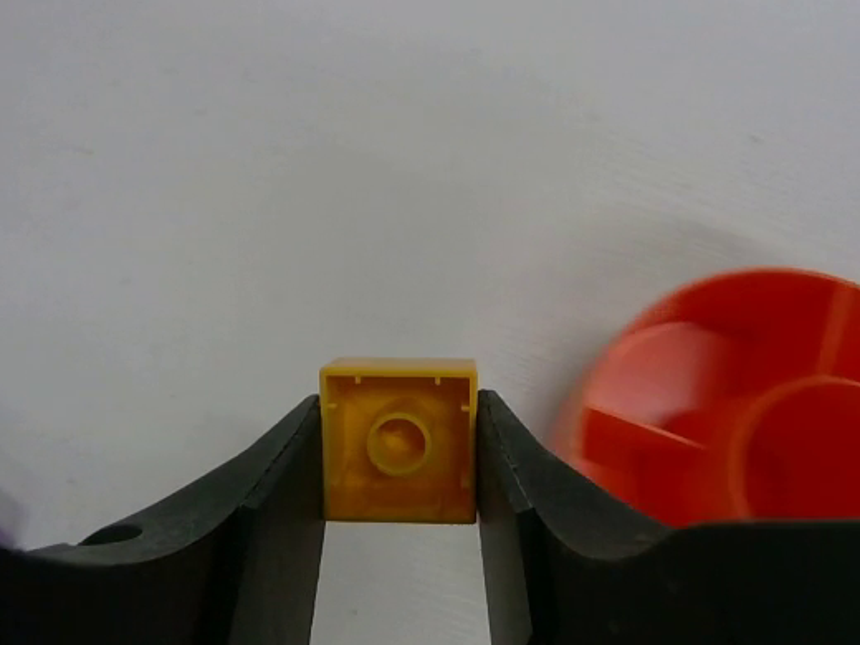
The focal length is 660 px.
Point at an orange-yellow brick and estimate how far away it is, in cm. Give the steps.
Position in the image: (396, 415)
Endpoints: (399, 359), (399, 521)
Size in the image = 521 - 359 = 162 px
Physical size ≈ 3.3 cm
Distance = focal length * physical size / size in the image = 660 * 3.3 / 162 = 13.4 cm
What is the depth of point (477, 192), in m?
0.34
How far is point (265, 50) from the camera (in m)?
0.36
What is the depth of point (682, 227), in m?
0.34
